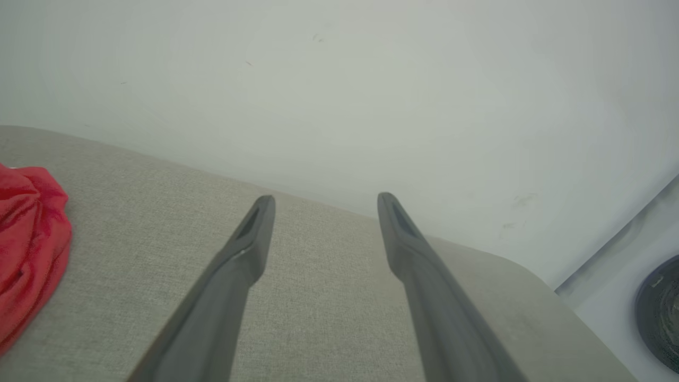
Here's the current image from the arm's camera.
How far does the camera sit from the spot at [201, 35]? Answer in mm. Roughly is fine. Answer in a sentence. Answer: The spot at [201, 35] sits 460 mm from the camera.
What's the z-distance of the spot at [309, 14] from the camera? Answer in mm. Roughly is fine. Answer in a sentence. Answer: From the lens, the spot at [309, 14] is about 469 mm away.
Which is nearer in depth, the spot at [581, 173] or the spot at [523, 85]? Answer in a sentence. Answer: Comparing how far the spot at [581, 173] and the spot at [523, 85] are from the camera, the nearer is the spot at [523, 85].
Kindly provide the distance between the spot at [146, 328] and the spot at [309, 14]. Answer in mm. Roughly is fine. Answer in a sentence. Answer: The 3D distance between the spot at [146, 328] and the spot at [309, 14] comes to 514 mm.
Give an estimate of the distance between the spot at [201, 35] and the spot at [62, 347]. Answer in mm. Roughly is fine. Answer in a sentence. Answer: The distance of the spot at [201, 35] from the spot at [62, 347] is about 487 mm.
